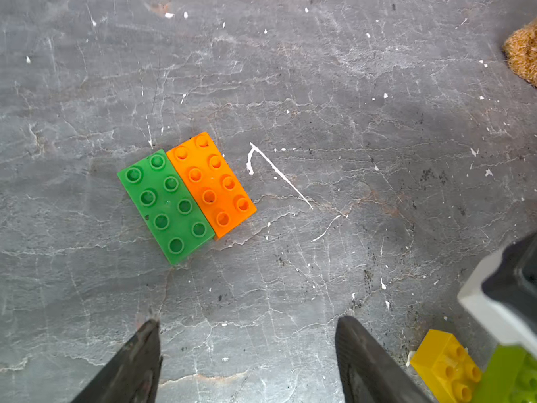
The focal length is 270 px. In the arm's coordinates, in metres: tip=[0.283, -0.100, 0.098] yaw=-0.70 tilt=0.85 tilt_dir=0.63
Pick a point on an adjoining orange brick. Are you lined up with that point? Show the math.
Adjoining orange brick: at (205, 172)
Spot straight below the gripper: (217, 317)
Offset right in the image ≈ -0.015 m
Offset up in the image ≈ 0.084 m
Image right, in the arm's axes = (cos(yaw), sin(yaw)) = (cos(-0.70), sin(-0.70)) = (0.765, -0.644)
Image up, in the arm's axes = (-sin(yaw), cos(yaw)) = (0.644, 0.765)
Move = offset right × image right + offset up × image up = -0.015 × (0.765, -0.644) + 0.084 × (0.644, 0.765) = (0.043, 0.074) m
New position = tip + move = (0.283, -0.100) + (0.043, 0.074) = (0.326, -0.026) m
Length of the move = √(0.043² + 0.074²) = 0.086 m
Lined up (within 0.02 m)? 0.086 ≥ 0.02, so no
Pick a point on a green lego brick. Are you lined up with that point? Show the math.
Green lego brick: at (170, 212)
Spot straight below the gripper: (217, 317)
Offset right in the image ≈ -0.034 m
Offset up in the image ≈ 0.058 m
Image right, in the arm's axes = (cos(yaw), sin(yaw)) = (cos(-0.70), sin(-0.70)) = (0.765, -0.644)
Image up, in the arm's axes = (-sin(yaw), cos(yaw)) = (0.644, 0.765)
Move = offset right × image right + offset up × image up = -0.034 × (0.765, -0.644) + 0.058 × (0.644, 0.765) = (0.011, 0.066) m
New position = tip + move = (0.283, -0.100) + (0.011, 0.066) = (0.294, -0.034) m
Length of the move = √(0.011² + 0.066²) = 0.067 m
Lined up (within 0.02 m)? 0.067 ≥ 0.02, so no
